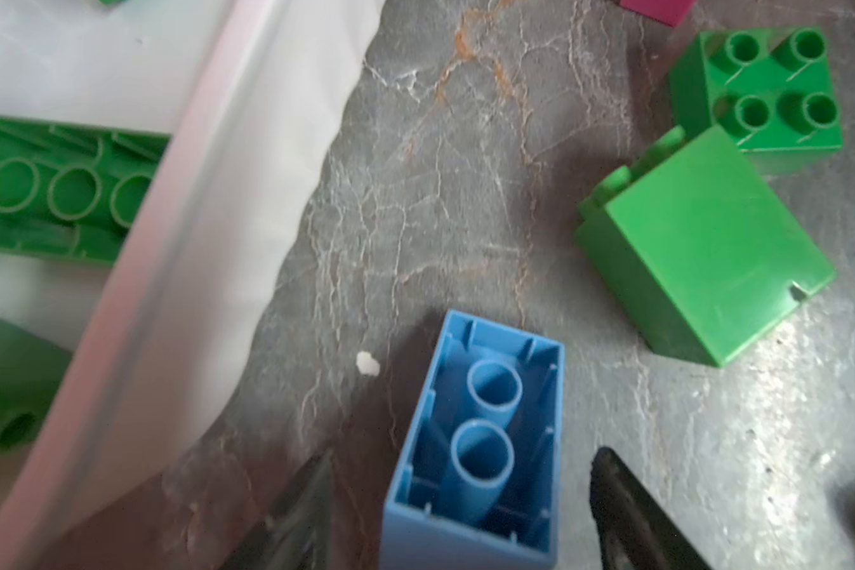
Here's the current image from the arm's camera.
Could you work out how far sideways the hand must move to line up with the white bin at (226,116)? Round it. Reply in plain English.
The lateral move that lines the hand up with the white bin at (226,116) is 3cm to the left.

